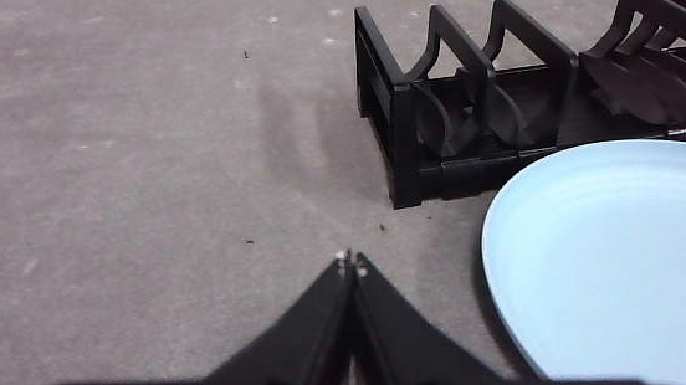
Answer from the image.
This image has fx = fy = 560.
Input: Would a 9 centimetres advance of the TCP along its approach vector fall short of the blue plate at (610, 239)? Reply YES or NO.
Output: YES
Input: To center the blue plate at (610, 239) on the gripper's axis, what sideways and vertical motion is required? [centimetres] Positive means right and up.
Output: 13.6, -7.4
